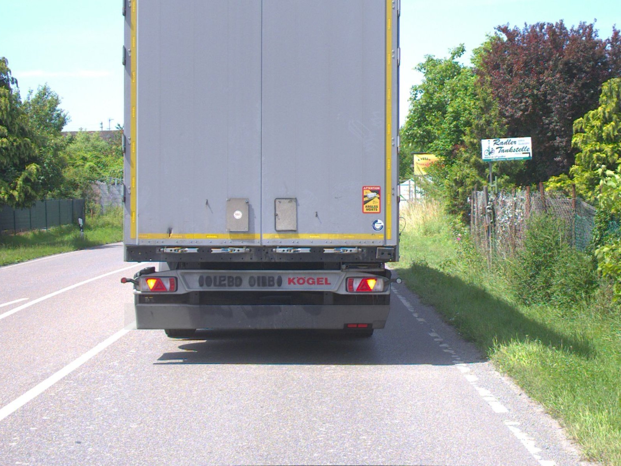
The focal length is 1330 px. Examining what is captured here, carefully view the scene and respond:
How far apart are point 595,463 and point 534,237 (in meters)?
14.3

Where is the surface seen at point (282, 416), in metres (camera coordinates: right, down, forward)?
(-0.20, 1.32, 9.62)

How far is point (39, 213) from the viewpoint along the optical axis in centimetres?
5026

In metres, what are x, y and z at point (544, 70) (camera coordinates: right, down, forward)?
(7.61, -5.23, 43.08)

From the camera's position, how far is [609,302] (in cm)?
1639

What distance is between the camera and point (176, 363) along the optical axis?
1251 cm

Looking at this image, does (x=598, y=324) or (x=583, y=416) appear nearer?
(x=583, y=416)

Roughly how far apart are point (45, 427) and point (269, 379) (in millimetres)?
2835

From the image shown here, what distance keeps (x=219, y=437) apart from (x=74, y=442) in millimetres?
953

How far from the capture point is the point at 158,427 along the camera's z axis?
9.22 metres

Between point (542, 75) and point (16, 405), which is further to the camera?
point (542, 75)

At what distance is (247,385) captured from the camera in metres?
11.3

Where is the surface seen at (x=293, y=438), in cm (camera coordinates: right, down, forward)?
(-11, 133, 871)

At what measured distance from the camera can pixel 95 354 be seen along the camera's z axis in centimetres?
1330

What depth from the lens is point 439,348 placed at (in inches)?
558

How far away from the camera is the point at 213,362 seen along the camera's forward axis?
12671 mm

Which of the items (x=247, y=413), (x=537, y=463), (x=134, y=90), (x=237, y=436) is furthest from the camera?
(x=134, y=90)

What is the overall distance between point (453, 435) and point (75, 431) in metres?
2.53

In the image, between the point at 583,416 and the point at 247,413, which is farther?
the point at 247,413

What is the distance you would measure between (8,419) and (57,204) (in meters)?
44.1

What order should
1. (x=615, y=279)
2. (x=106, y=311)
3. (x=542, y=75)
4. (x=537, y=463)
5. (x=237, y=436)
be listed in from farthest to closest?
(x=542, y=75), (x=106, y=311), (x=615, y=279), (x=237, y=436), (x=537, y=463)

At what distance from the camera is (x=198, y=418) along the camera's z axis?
9.62 m

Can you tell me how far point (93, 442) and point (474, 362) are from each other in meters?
5.29
